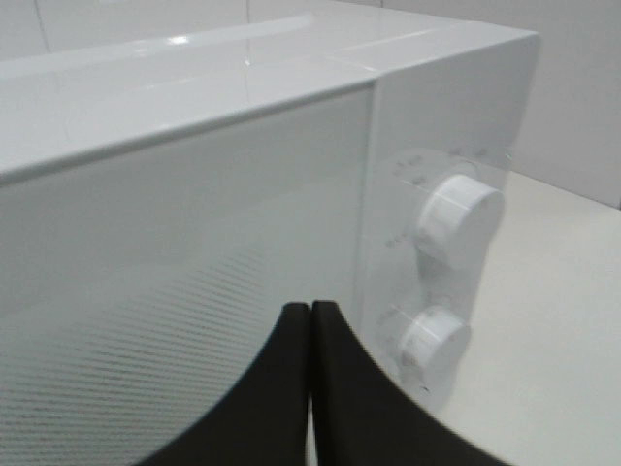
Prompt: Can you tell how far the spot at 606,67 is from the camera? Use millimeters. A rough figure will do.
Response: 535 mm

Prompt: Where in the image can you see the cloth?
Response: I'd need a view that shows the cloth, and this one doesn't.

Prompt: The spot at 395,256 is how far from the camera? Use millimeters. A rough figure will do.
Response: 239 mm

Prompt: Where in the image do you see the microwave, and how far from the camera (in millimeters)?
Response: 195,215, 148 mm

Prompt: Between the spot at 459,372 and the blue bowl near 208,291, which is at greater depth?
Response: No blue bowl in view, so I can't say.

